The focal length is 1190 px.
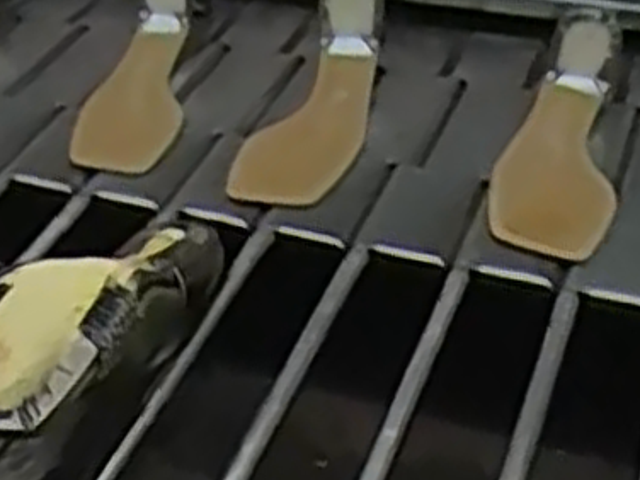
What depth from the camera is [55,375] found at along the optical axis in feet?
1.754

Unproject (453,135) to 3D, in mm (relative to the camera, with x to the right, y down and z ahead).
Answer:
(92, -73, 841)

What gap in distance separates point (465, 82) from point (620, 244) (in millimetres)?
216

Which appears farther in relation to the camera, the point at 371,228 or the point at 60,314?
the point at 371,228

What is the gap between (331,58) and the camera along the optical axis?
2.906ft

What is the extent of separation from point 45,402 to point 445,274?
0.280 meters

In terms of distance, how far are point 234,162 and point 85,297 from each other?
25.6 centimetres

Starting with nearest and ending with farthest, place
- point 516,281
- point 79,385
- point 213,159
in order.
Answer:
1. point 79,385
2. point 516,281
3. point 213,159

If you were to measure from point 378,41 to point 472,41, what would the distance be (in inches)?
3.53

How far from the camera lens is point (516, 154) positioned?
80.8 cm

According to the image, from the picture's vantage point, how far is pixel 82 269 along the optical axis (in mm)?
581

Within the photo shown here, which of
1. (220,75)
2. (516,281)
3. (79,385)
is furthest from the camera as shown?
(220,75)

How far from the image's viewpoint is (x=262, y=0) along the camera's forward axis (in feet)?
3.222

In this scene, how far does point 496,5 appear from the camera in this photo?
3.209 ft

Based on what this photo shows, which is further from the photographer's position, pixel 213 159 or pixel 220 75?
pixel 220 75

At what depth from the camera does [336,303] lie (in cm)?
71.6

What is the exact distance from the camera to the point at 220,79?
899mm

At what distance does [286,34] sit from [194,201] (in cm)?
23.0

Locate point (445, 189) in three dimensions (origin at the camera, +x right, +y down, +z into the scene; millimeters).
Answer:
(81, -32, 785)

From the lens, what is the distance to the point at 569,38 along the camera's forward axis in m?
0.841

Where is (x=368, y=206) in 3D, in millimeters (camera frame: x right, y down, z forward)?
(31, -21, 772)

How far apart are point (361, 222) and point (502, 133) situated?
142 millimetres

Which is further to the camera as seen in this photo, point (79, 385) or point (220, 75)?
point (220, 75)
